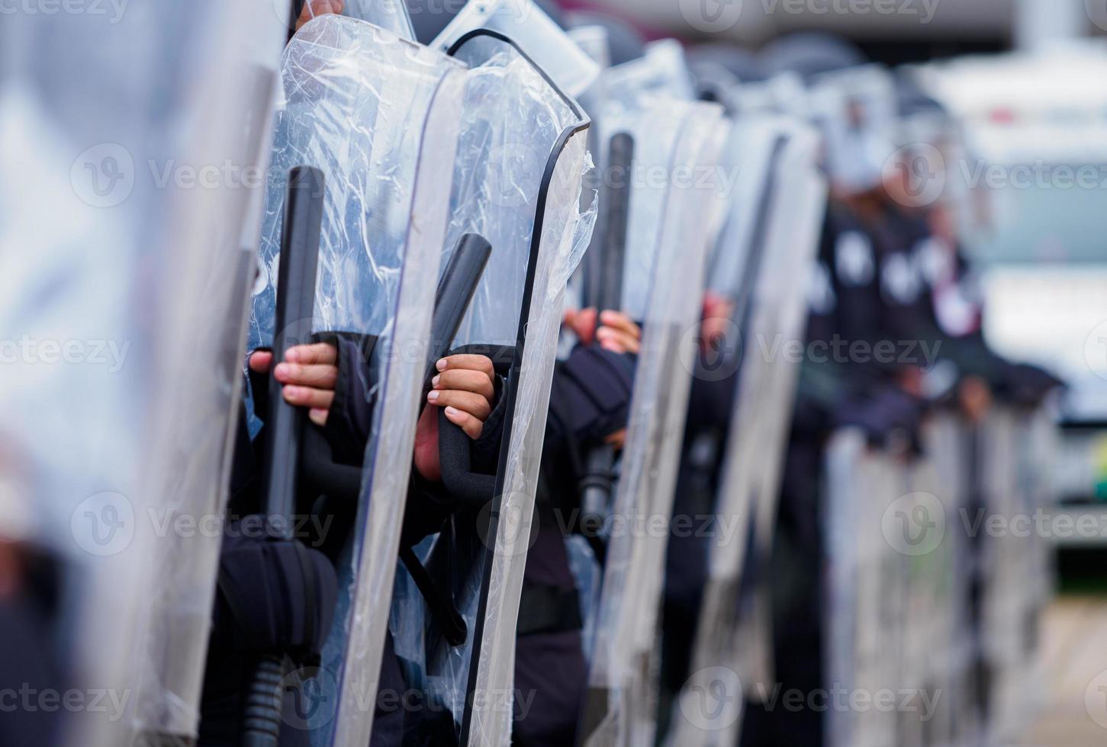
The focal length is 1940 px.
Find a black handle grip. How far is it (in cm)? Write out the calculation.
Location: (603, 302)
Edges: (599, 558), (622, 133)
Span in pixels = √((622 - 599)² + (558 - 133)²) = 426 px
Real span ≈ 51.4 cm
Depth = focal length · real span / span in pixels = 1940 · 51.4 / 426 = 234.1 cm
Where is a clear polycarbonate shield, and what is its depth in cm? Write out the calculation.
Location: (1013, 558)
Edges: (1006, 741), (1016, 408)
Span in pixels = √((1016 - 1006)² + (741 - 408)²) = 333 px
Real span ≈ 75.9 cm
Depth = focal length · real span / span in pixels = 1940 · 75.9 / 333 = 442.2 cm
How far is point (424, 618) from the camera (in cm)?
194.7
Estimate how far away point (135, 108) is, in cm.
158.9
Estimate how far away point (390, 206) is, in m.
1.855
